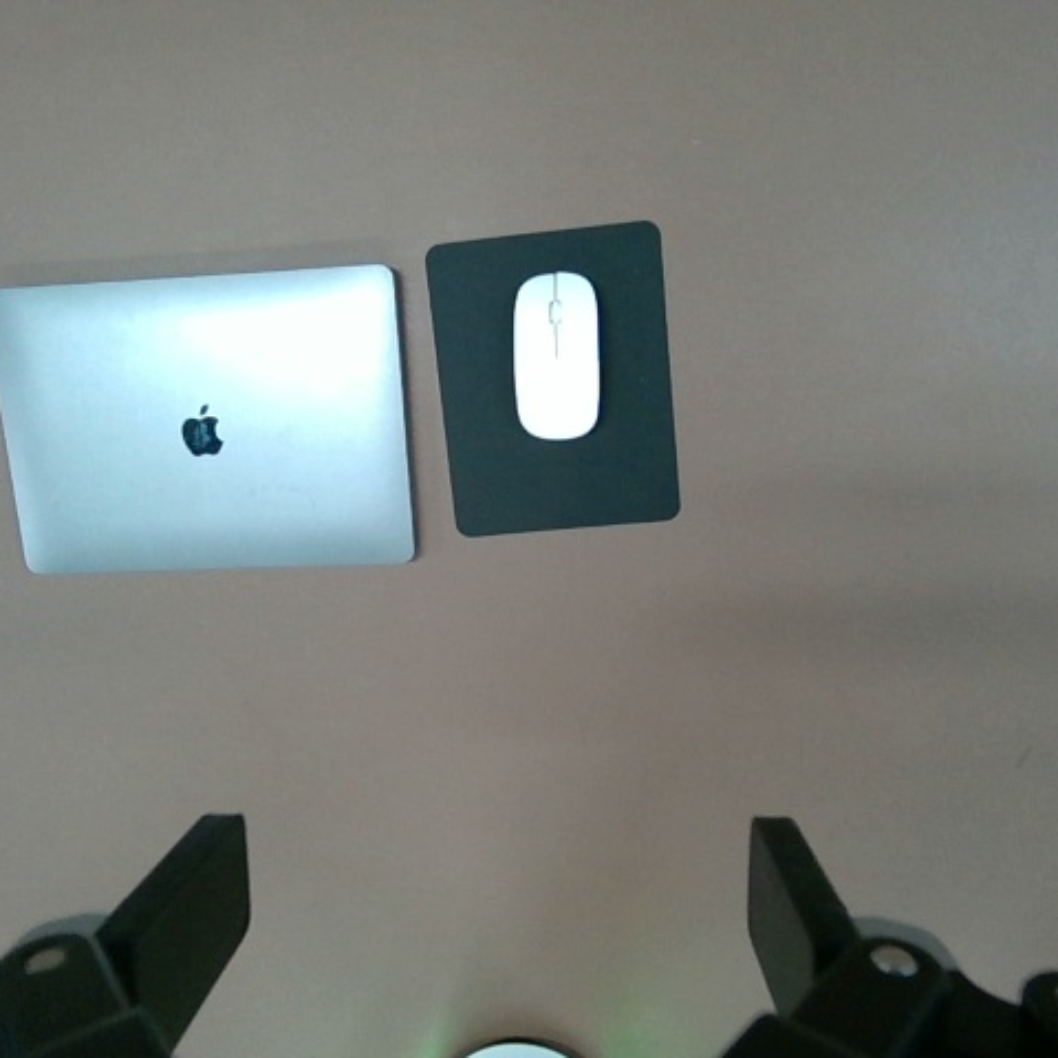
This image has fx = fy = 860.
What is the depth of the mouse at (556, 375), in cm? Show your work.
True size ≈ 11.5 cm
Endpoints: (556, 272), (556, 439)
Size in the image = 439 - 272 = 167 px
Distance = focal length · true size / size in the image = 860 · 11.5 / 167 = 59.2 cm
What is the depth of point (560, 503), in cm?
62.4
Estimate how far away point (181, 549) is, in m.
0.644
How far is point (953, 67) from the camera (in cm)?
55.7
